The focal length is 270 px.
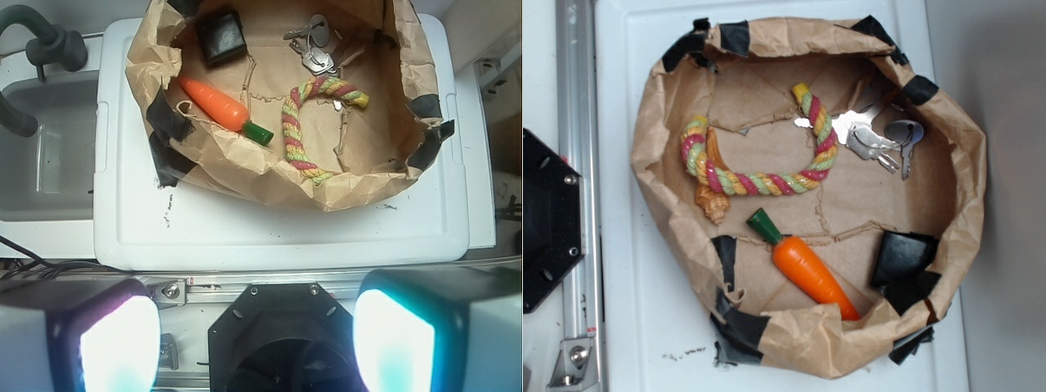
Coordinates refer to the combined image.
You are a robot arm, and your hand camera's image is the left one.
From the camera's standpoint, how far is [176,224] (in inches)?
10.89

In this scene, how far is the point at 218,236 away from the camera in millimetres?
275

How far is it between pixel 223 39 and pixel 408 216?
26.2 cm

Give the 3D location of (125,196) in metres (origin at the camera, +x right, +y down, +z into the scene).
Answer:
(-0.129, -0.005, 0.279)

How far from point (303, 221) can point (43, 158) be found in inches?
12.36

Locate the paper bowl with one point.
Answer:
(244, 163)

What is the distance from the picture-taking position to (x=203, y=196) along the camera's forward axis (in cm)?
27.9

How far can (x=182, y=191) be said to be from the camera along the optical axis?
10.98 inches

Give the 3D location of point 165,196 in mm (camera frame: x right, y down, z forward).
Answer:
(-85, -4, 279)

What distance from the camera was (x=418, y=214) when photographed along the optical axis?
0.907ft

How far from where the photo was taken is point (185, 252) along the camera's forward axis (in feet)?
0.896

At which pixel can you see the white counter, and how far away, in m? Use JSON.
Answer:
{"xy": [268, 232], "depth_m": 0.275}

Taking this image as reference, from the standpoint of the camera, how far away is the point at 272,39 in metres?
0.281

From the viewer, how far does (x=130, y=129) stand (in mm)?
284

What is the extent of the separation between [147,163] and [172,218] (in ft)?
0.211

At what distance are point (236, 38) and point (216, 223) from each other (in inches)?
7.39
